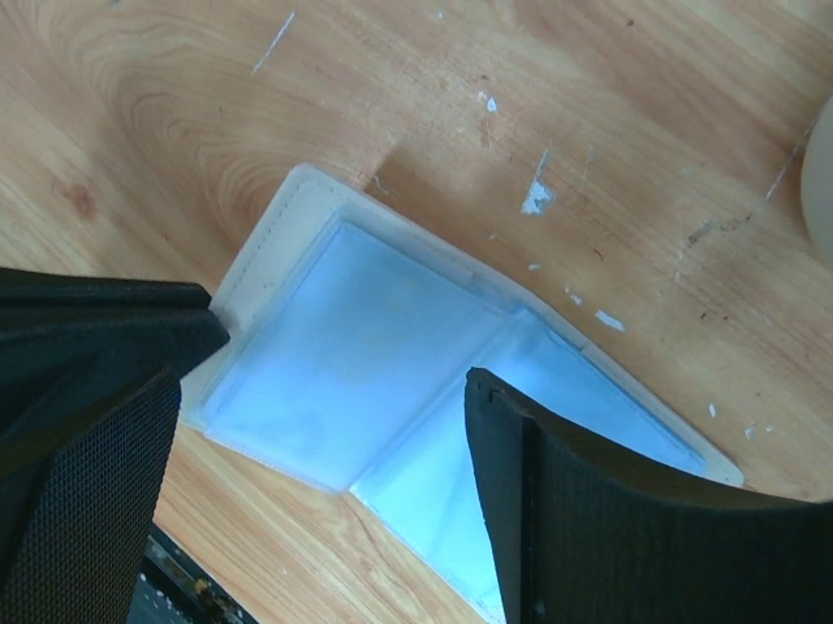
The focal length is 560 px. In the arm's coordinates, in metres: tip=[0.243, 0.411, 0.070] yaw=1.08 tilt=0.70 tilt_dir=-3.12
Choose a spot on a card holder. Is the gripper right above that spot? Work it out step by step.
Card holder: pixel (383, 352)
Where the gripper would land: (348, 358)
Error right in the picture: about 0.009 m
Error up in the picture: about 0.002 m
Picture right, in the arm's axes = (cos(yaw), sin(yaw)) = (cos(1.08), sin(1.08)) = (0.471, 0.882)
Picture up, in the arm's axes = (-sin(yaw), cos(yaw)) = (-0.882, 0.471)
Move = error right * picture right + error up * picture up = 0.009 * (0.471, 0.882) + 0.002 * (-0.882, 0.471) = (0.002, 0.009) m
Goal = tip + move = (0.243, 0.411) + (0.002, 0.009) = (0.245, 0.420) m
Distance to move = sqrt(0.002^2 + 0.009^2) = 0.009 m
Lined up (within 0.02 m)? 0.009 < 0.02, so yes
